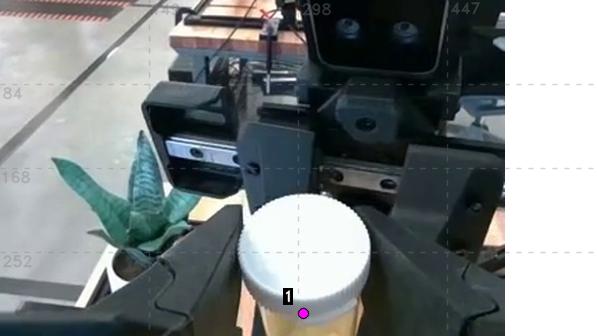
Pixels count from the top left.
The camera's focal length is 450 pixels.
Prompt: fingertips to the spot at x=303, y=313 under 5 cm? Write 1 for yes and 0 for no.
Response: 1

